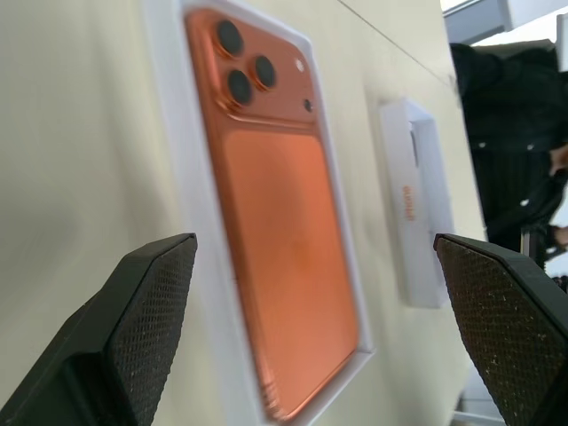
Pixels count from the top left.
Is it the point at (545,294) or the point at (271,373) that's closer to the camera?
The point at (545,294)
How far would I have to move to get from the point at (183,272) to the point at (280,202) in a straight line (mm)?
About 59mm
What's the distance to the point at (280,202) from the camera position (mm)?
About 142mm
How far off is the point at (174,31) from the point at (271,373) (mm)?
About 126mm
